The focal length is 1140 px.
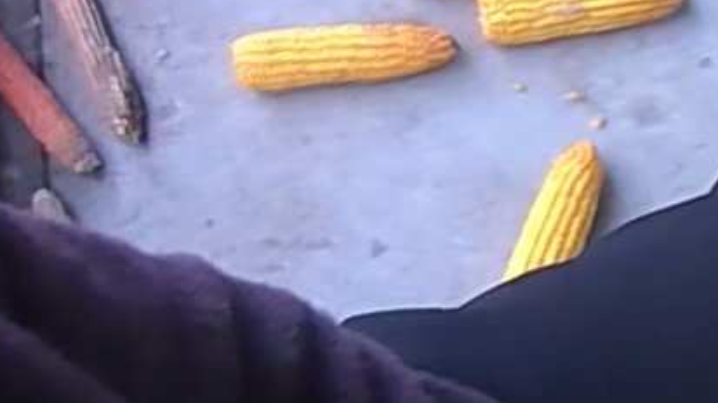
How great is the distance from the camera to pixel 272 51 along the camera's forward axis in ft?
3.44

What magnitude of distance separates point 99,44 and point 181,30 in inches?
3.26

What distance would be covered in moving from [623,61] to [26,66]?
1.877 ft

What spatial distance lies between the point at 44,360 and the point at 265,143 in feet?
2.64

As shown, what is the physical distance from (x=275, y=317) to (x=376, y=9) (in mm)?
706

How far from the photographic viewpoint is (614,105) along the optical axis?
1057 mm

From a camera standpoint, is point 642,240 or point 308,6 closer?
point 642,240

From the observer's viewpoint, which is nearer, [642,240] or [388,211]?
[642,240]

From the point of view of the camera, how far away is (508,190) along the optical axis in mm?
1011

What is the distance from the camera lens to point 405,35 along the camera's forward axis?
3.429ft

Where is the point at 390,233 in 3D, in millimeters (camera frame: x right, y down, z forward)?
(28, 28, 1012)

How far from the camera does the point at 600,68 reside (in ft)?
3.53

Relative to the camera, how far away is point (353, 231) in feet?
3.35

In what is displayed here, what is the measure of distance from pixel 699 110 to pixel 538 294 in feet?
1.91

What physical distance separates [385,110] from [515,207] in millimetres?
161

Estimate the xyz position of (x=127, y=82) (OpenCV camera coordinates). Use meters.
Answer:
(-0.218, -0.113, 1.086)

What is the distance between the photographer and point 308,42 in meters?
1.05

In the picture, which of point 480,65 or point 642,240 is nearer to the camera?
point 642,240

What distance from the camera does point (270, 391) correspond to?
1.401ft

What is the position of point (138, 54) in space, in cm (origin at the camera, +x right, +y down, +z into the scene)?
(-21.5, -14.4, 111.9)

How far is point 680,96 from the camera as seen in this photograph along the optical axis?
1.06 m
